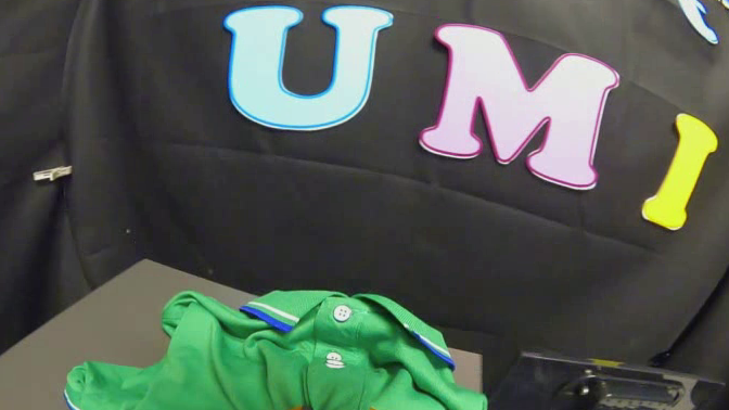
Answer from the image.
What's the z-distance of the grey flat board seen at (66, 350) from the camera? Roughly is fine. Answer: 8 inches
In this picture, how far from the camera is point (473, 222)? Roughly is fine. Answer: 28 inches
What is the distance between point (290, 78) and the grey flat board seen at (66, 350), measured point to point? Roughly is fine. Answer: 26 inches
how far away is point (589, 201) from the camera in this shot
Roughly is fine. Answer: 25 inches
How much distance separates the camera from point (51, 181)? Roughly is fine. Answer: 27 inches
